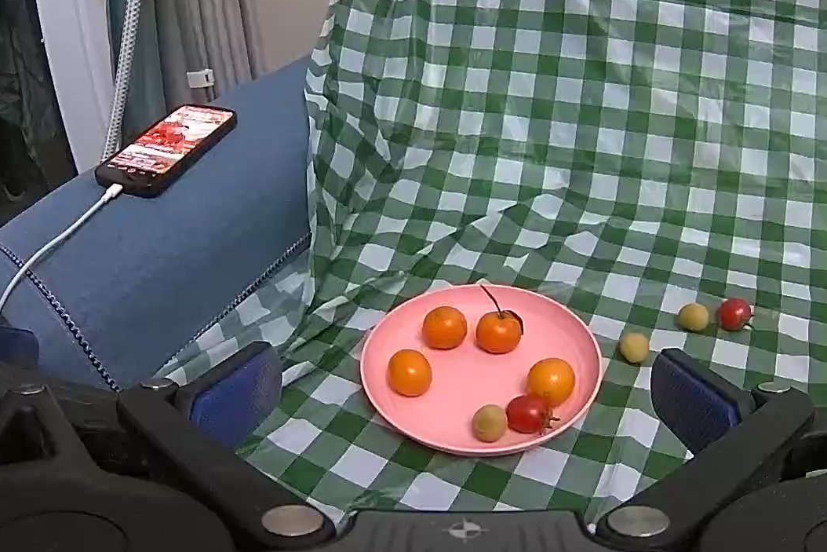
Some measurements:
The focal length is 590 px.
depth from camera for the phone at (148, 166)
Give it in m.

0.47

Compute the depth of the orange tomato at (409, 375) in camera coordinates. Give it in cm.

45

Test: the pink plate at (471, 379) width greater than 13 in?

No

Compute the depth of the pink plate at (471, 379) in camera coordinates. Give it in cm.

48

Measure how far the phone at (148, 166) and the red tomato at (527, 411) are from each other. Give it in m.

0.38

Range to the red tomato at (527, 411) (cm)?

42

